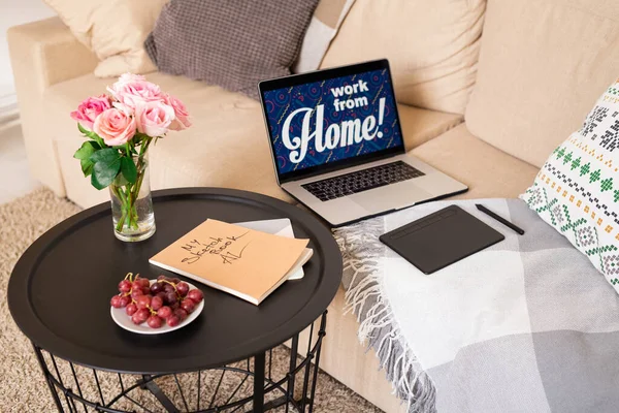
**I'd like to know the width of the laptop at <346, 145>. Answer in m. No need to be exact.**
Just about 0.33 m.

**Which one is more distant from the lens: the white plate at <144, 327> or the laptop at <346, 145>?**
The laptop is deeper.

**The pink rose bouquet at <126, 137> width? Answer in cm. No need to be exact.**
Roughly 21 cm.

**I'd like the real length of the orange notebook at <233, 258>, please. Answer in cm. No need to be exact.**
around 26 cm

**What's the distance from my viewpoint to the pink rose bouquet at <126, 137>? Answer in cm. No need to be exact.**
179 cm or so.

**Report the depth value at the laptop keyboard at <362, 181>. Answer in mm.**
It's about 2275 mm away.

